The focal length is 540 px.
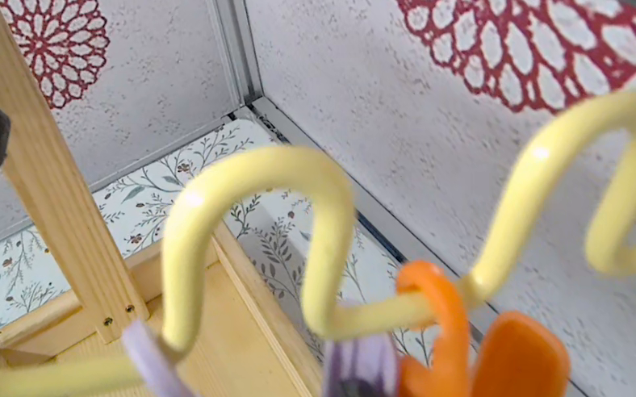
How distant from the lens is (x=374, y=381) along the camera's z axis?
0.099m

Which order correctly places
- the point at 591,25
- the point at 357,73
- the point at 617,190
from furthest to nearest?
the point at 357,73 > the point at 591,25 > the point at 617,190

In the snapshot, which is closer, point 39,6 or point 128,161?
point 39,6

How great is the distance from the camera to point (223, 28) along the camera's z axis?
2.247ft

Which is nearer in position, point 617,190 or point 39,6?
point 617,190

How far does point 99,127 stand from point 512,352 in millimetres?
652

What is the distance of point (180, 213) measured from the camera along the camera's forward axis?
0.073m

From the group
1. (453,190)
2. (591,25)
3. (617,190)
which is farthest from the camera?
(453,190)

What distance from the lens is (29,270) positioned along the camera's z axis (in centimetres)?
56.0

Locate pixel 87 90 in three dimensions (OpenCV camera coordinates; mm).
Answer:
(-293, -126, 638)

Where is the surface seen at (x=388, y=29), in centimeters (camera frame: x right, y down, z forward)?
(5.4, -12.8, 44.3)

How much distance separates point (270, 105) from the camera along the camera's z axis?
73.0 cm

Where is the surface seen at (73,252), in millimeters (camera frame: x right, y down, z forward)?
(-195, 41, 413)

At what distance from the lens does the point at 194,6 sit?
661 millimetres

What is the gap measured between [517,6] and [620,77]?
6.3 centimetres

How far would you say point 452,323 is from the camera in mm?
101

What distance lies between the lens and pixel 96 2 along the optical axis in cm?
58.4

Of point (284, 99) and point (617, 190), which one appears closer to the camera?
point (617, 190)

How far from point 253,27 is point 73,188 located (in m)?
0.369

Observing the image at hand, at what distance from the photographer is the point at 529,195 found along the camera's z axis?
98mm

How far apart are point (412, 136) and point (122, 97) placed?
15.22 inches
